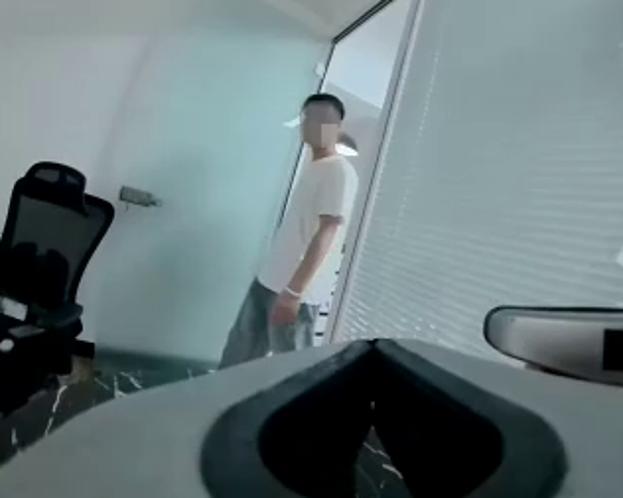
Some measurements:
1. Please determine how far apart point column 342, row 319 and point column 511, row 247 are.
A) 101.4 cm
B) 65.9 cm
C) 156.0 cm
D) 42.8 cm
B
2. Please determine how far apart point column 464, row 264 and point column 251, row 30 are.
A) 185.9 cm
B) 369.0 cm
A
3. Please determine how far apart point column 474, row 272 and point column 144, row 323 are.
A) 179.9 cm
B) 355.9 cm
A
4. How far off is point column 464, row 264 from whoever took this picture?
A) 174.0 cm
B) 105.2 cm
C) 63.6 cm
C
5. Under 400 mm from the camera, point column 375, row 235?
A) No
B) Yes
A
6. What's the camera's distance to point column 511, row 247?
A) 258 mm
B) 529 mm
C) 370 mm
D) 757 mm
B
